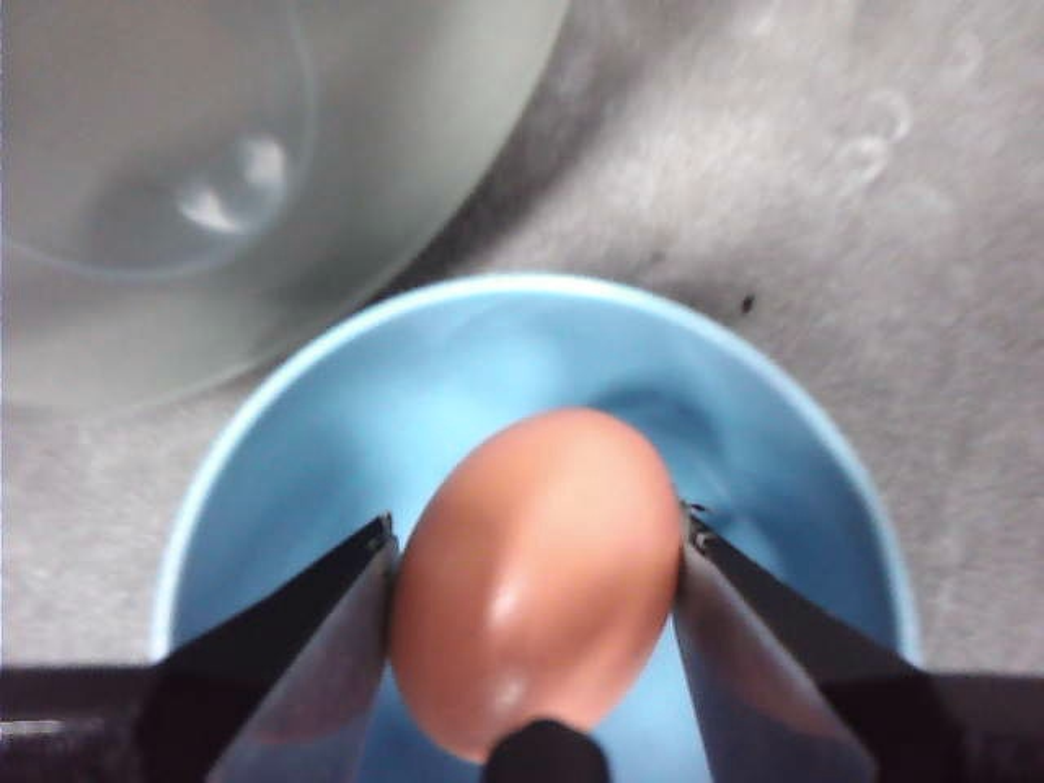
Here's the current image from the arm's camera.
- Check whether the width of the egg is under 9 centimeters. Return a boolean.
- True
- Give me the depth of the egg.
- The estimated depth of the egg from the camera is 10.4 centimeters.
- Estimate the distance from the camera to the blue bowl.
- From where the picture was taken, the blue bowl is about 14.1 centimeters away.
